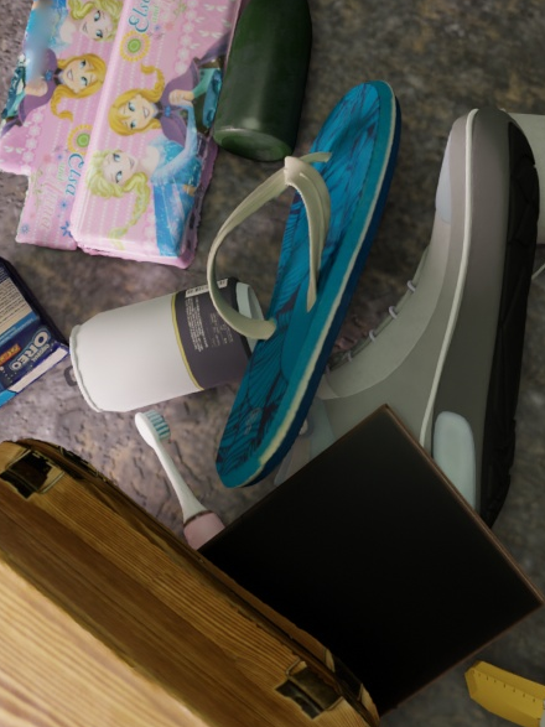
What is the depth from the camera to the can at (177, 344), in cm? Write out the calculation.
Opposite edges: (69, 366), (263, 313)
Physical size parallel to the image plane ~ 12.8 cm
Size in pixels = sqrt((263 - 69)**2 + (366 - 313)**2) = 201 px
Focal length ~ 1140 px
Depth = focal length * physical size / size in pixels = 1140 * 12.8 / 201 = 72.6 cm
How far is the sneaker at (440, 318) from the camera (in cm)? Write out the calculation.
Opposite edges: (509, 116), (440, 467)
Physical size parallel to the image plane ~ 21.1 cm
Size in pixels = sqrt((509 - 440)**2 + (467 - 116)**2) = 358 px
Depth = focal length * physical size / size in pixels = 1140 * 21.1 / 358 = 67.2 cm
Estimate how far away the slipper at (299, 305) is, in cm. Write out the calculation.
Opposite edges: (358, 85), (245, 487)
Physical size parallel to the image plane ~ 24.3 cm
Size in pixels = sqrt((358 - 245)**2 + (487 - 85)**2) = 418 px
Depth = focal length * physical size / size in pixels = 1140 * 24.3 / 418 = 66.3 cm
